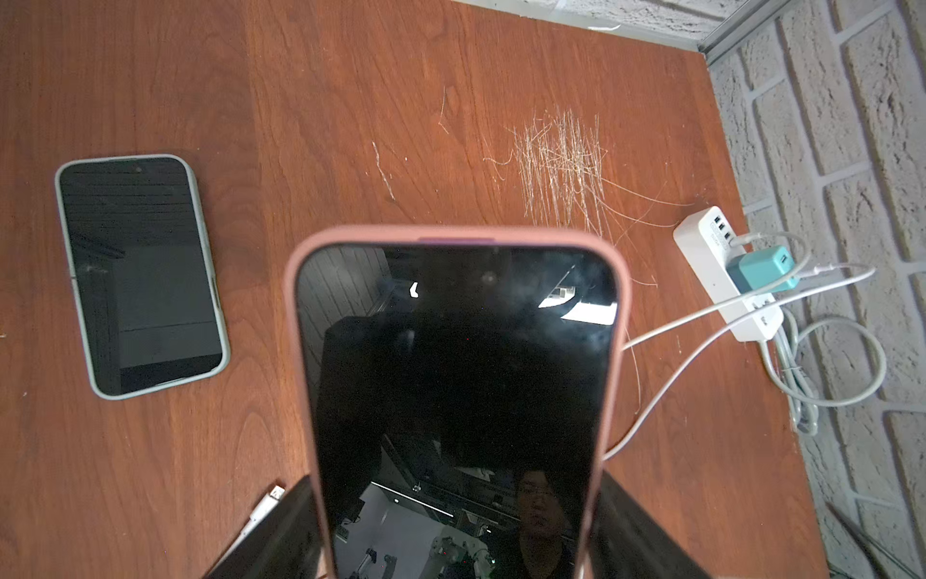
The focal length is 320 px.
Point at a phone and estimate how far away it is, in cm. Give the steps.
Position in the image: (136, 242)
Opposite edges: (120, 157), (163, 388)
Size in pixels = sqrt((163 - 120)^2 + (388 - 157)^2) = 235 px
Actual size: about 15.3 cm
Depth = focal length * actual size / size in pixels = 320 * 15.3 / 235 = 20.8 cm
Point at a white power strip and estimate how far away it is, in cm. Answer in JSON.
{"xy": [702, 234], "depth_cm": 37.3}
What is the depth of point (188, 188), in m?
0.235
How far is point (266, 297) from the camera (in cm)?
24.7
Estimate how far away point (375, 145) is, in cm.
29.5
